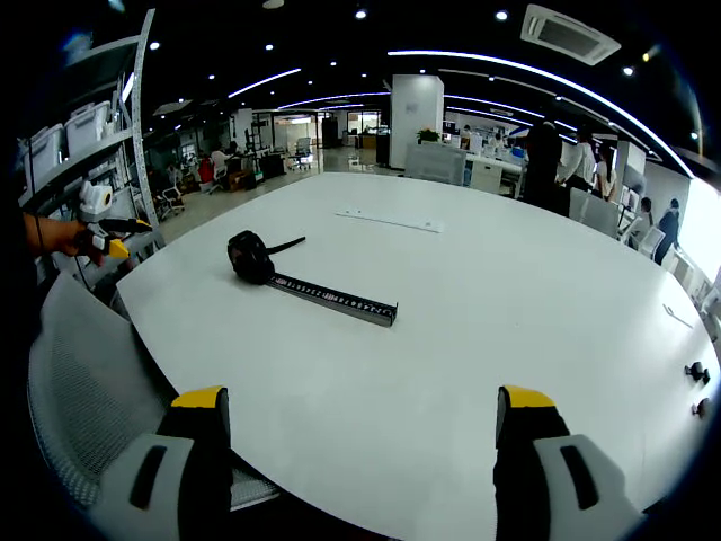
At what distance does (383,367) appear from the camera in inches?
10.37

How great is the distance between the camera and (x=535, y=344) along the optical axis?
0.273m

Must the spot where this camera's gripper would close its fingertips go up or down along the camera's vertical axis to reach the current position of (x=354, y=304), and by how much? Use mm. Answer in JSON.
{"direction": "up", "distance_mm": 25}

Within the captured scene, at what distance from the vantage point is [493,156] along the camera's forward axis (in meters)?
4.092

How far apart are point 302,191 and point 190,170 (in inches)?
230.91

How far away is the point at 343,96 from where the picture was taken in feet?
16.074

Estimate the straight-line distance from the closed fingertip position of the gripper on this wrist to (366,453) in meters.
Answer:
0.117

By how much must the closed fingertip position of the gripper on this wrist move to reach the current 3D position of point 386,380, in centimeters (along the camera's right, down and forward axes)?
(2.1, 5.2, 12.4)

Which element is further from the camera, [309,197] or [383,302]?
[309,197]

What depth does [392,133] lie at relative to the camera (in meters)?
4.676

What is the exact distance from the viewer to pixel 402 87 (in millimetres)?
4024

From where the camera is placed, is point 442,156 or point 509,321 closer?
point 509,321

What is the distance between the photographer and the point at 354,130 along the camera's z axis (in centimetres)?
538.3

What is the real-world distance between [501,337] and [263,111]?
7.274 metres

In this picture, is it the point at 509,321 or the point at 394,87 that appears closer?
the point at 509,321

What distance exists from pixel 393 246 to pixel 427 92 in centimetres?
545.2

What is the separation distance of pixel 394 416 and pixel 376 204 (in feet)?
2.088

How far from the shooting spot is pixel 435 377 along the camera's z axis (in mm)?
250

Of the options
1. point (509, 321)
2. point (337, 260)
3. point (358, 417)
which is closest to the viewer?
point (358, 417)

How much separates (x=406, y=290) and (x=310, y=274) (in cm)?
17.0

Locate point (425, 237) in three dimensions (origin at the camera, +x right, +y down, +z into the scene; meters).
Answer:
(0.143, -0.098, 0.539)

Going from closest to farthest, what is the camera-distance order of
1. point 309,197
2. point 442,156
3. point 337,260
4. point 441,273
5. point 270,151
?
1. point 441,273
2. point 337,260
3. point 309,197
4. point 442,156
5. point 270,151

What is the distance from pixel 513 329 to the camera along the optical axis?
0.300 meters

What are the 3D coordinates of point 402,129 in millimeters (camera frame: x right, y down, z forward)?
(867, -3374, 4553)

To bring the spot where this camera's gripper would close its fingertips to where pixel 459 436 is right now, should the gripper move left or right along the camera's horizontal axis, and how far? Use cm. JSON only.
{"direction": "right", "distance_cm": 9.1}

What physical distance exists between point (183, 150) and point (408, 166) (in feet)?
20.249

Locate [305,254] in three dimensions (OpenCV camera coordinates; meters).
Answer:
(-0.120, -0.051, 0.478)
